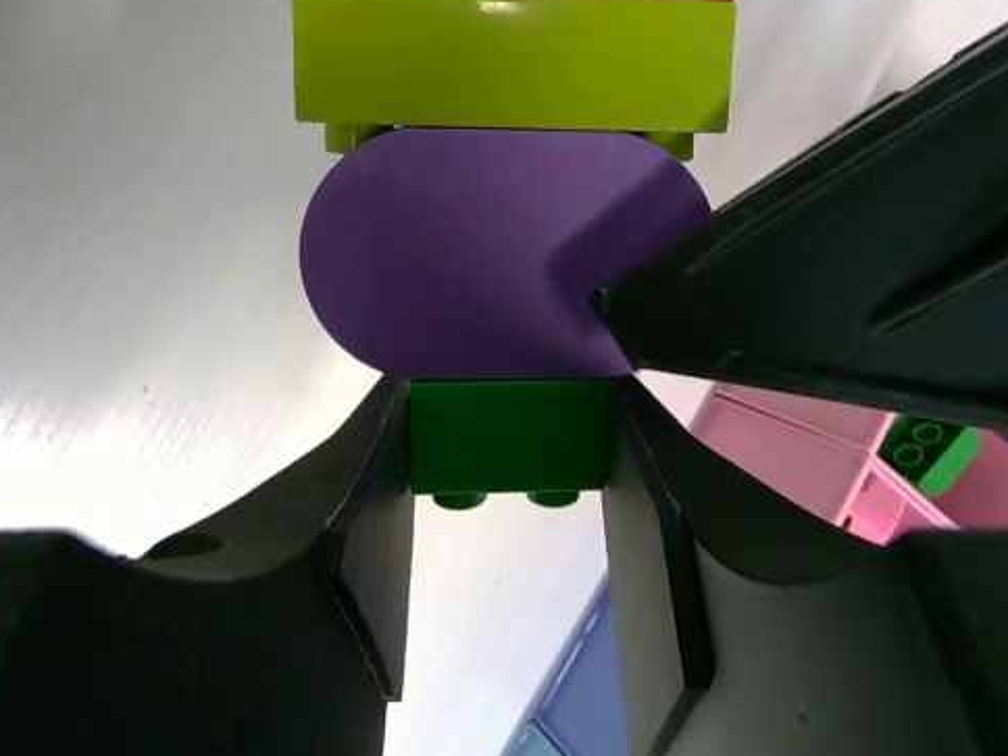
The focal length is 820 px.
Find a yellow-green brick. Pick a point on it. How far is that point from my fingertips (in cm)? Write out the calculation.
Where the fingertips would meet: at (509, 398), depth ≈ 14.9 cm
Yellow-green brick: at (382, 55), depth ≈ 11.4 cm
Ahead = object depth − fingertip depth = 11.4 − 14.9 = -3.5 cm
Right of the fingertips ≈ -1.7 cm
Down from the fingertips ≈ -5.3 cm
Straight-line distance = √(ahead² + right² + down²) = √((-3.5)² + (-1.7)² + (-5.3)²) = 6.6 cm
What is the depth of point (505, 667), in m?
0.306
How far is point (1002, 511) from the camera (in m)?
0.392
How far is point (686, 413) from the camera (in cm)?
33.5
